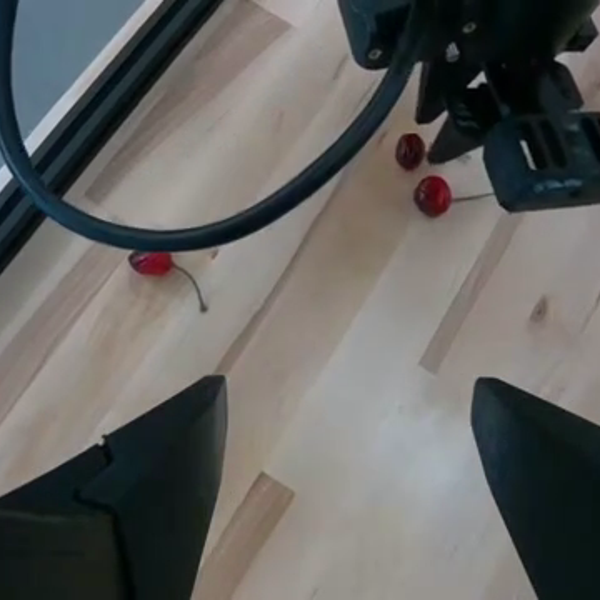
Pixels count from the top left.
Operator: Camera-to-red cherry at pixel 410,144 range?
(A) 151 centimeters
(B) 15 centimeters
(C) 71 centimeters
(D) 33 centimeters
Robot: (D)
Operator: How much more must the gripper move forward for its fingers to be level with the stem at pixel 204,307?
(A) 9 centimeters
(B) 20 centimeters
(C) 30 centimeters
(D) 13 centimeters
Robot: (B)
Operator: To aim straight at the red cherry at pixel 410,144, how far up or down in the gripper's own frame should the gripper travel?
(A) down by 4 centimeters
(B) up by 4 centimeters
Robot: (B)
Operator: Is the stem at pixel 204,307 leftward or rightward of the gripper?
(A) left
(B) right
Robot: (A)
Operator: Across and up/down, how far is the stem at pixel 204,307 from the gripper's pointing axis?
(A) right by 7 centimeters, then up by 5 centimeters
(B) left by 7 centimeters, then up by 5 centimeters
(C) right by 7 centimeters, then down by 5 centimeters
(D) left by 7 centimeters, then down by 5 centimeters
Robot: (D)
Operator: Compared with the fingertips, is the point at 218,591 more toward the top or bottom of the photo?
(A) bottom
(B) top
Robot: (A)
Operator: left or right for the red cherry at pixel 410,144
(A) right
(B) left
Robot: (A)
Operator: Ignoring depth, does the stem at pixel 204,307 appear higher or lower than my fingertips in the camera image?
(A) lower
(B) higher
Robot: (B)
